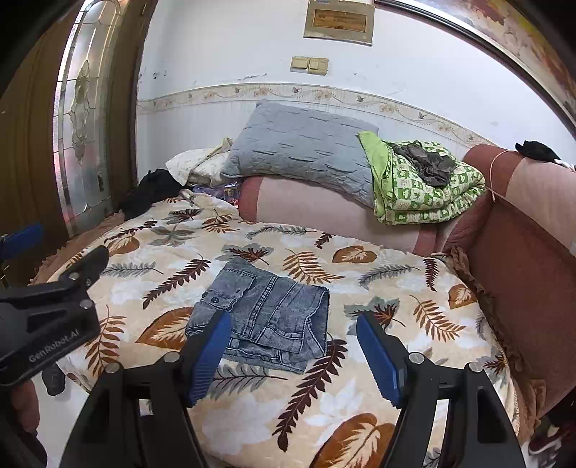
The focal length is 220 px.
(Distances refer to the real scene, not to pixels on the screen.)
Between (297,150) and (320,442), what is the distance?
0.826 m

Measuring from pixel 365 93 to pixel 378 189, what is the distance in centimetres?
53.4

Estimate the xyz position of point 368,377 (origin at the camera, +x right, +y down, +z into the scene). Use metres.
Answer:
(0.137, 0.222, 0.335)

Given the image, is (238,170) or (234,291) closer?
(234,291)

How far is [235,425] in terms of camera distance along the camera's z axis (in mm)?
243

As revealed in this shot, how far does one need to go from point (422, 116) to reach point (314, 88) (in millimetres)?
531

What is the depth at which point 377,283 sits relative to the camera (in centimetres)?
58.0

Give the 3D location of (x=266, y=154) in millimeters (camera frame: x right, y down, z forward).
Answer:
(-92, -366, 756)

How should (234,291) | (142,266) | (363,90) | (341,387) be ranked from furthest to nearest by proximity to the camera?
(363,90) > (142,266) > (234,291) > (341,387)

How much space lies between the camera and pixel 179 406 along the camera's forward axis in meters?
0.052

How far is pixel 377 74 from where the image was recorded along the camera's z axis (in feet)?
2.355

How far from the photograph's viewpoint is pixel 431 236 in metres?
0.759

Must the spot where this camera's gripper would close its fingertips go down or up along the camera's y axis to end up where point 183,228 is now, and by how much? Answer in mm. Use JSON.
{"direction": "up", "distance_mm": 122}

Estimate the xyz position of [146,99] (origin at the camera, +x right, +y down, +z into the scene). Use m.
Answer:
(-0.940, -0.996, 0.927)

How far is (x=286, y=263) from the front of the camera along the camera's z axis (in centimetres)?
61.8

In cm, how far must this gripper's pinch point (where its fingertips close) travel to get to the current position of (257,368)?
26.2

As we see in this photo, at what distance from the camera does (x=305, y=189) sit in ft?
2.625

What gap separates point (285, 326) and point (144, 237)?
545mm

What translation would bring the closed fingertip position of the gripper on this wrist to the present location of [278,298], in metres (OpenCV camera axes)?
(-0.027, 0.052, 0.298)

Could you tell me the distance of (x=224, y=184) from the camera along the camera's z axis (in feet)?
2.788

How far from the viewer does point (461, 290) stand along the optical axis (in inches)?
22.17

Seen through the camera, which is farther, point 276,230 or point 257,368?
point 276,230

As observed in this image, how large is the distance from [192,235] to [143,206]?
33.9 centimetres

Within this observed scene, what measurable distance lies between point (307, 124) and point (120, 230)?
83.6cm

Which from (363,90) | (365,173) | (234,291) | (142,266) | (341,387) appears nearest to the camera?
(341,387)

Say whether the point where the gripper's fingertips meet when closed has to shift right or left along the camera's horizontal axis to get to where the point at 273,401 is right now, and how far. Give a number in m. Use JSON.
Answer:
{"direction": "left", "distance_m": 0.029}

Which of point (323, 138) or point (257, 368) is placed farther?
point (323, 138)
